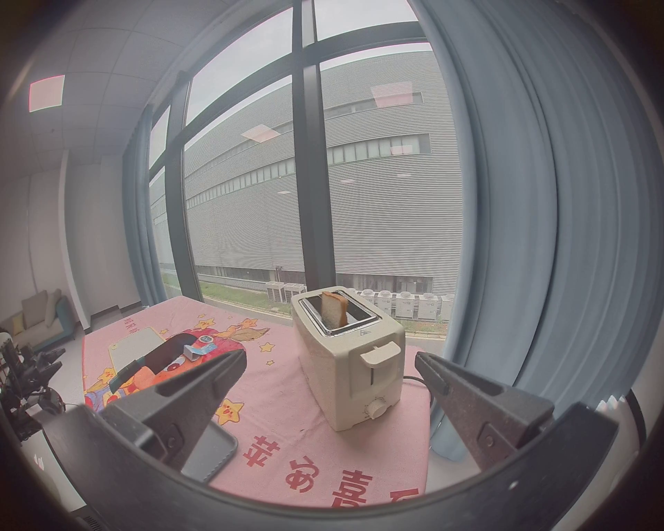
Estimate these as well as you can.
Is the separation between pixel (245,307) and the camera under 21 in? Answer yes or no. no
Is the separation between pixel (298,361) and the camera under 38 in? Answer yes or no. yes
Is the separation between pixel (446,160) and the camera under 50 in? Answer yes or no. yes
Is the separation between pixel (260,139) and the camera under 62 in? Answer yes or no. yes
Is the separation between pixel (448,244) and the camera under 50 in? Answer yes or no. yes
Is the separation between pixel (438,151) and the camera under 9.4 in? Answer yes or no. no
